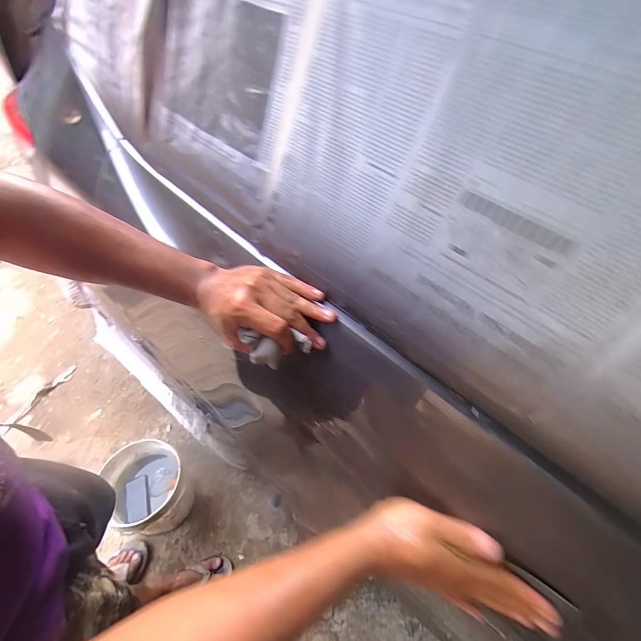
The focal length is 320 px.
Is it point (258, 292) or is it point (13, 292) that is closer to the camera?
point (258, 292)

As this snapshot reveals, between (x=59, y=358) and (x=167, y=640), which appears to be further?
(x=59, y=358)

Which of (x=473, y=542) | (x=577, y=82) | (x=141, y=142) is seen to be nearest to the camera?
(x=577, y=82)

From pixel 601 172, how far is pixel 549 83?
66mm

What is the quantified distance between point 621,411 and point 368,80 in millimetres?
329

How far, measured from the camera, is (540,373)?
0.256 meters

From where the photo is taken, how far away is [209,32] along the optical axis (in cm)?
35.2

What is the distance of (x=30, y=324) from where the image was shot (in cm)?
166.3

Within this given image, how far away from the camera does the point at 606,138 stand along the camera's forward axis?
0.200m

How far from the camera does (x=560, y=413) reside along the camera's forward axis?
257 millimetres

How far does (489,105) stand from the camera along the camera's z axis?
0.227 m

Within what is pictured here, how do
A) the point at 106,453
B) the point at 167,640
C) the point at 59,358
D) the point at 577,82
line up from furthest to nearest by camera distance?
the point at 59,358
the point at 106,453
the point at 167,640
the point at 577,82

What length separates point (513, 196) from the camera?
0.236 m

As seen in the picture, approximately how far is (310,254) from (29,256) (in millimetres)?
300

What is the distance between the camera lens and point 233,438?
771 millimetres

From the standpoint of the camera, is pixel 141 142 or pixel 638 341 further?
pixel 141 142

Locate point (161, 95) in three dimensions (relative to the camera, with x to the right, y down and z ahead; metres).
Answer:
(-0.215, -0.304, 0.433)

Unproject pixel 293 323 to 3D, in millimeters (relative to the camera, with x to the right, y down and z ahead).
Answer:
(-30, 4, 349)

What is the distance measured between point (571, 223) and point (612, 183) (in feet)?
0.096

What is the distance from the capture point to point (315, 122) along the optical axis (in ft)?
1.042

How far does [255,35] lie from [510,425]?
0.449 meters

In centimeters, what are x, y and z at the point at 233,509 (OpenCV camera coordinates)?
(-31.7, 68.8, 117.2)

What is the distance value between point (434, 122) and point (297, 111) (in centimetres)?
14.4
